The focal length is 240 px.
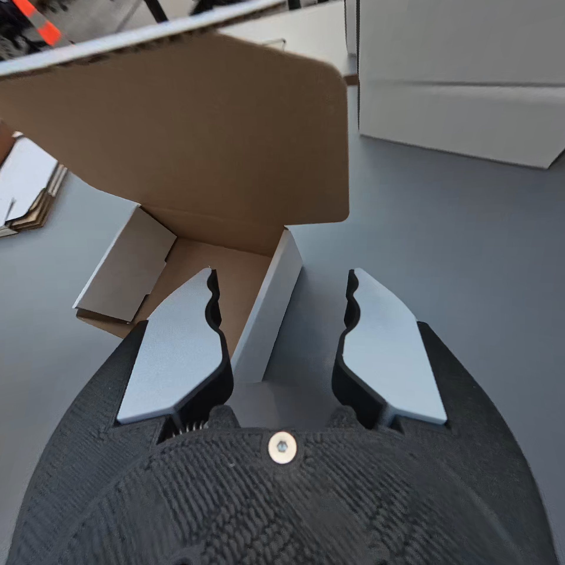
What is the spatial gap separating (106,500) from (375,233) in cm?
21.0

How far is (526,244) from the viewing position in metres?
0.167

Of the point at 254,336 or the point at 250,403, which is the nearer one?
the point at 254,336

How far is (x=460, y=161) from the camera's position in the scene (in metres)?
0.202

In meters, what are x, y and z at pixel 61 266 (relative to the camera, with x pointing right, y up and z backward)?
(-0.281, 0.020, -0.302)

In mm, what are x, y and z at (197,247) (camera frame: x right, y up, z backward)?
(-89, 37, -248)

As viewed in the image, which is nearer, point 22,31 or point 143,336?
point 143,336

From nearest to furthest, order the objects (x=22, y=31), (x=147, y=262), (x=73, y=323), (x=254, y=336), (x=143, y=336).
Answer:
(x=143, y=336)
(x=254, y=336)
(x=147, y=262)
(x=73, y=323)
(x=22, y=31)

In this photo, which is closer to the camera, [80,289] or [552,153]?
[552,153]

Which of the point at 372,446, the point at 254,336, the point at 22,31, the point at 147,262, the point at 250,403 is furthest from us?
the point at 22,31

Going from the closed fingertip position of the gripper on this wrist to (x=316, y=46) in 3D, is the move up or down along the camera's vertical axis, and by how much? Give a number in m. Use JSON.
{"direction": "up", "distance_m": 0.305}

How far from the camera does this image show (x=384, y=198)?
210mm

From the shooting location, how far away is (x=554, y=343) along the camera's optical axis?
14.4cm

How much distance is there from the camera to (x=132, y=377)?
68 millimetres

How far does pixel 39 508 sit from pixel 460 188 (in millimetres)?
271

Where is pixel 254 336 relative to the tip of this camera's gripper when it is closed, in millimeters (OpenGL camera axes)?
(-18, -42, -7)

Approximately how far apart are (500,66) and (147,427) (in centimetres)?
25.3

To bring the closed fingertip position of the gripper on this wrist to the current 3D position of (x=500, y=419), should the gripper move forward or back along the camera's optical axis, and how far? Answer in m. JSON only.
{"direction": "back", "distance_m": 0.086}

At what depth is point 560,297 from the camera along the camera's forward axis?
0.151 metres

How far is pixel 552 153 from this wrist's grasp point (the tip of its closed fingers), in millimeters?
210

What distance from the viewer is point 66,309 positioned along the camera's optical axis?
0.273m

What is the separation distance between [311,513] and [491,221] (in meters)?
0.222

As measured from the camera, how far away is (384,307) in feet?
0.313

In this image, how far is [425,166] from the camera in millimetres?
210

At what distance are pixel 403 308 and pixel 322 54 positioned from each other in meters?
0.368

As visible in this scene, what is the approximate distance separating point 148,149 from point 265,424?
192mm

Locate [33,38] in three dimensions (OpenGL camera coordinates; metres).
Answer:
(-2.874, 2.813, -2.735)
